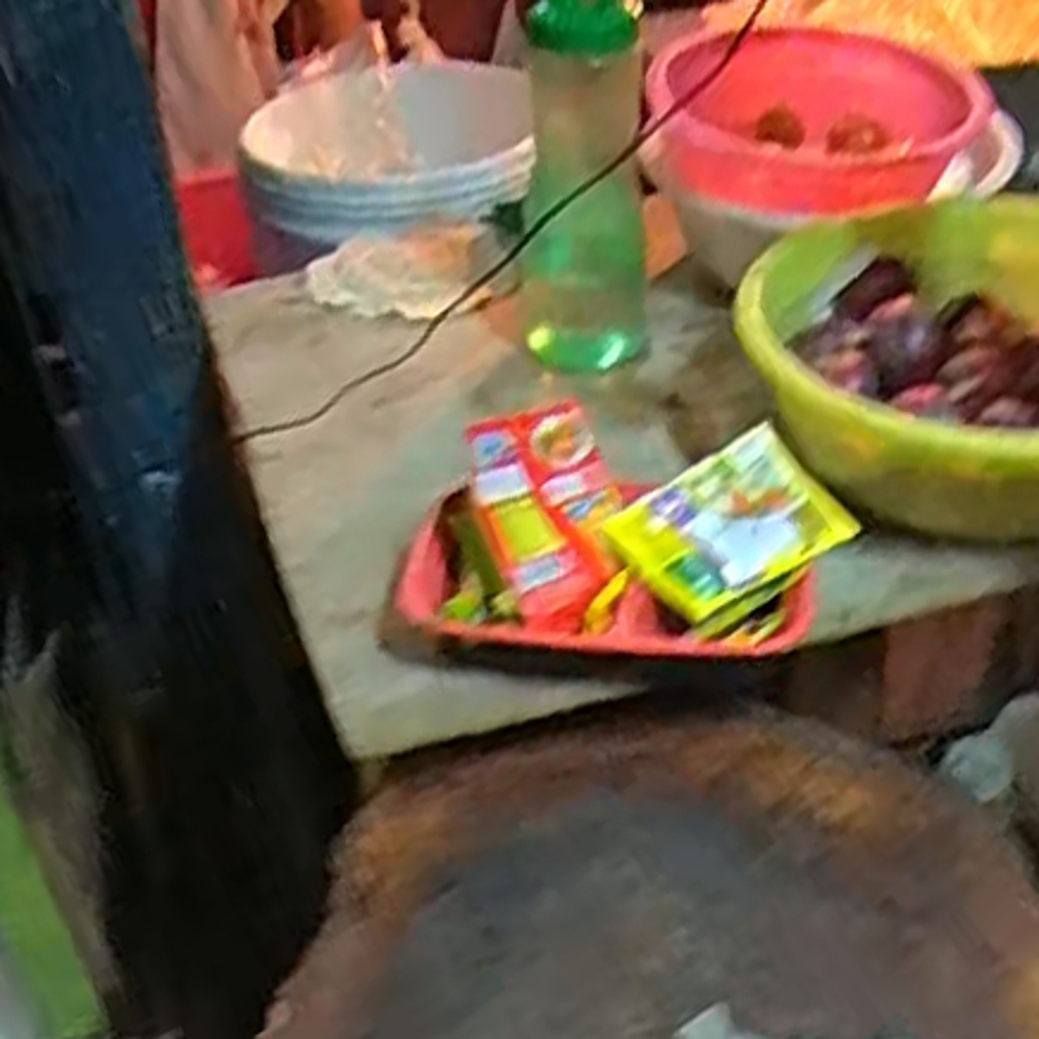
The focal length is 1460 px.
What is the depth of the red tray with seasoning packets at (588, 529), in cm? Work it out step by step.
Edge pixels: (434, 508), (850, 541)
Physical size ≈ 23.0 cm
Size in the image = √((850 - 434)² + (541 - 508)²) = 417 px
Distance from the camera = focal length · physical size / size in the image = 1460 · 23.0 / 417 = 80.5 cm
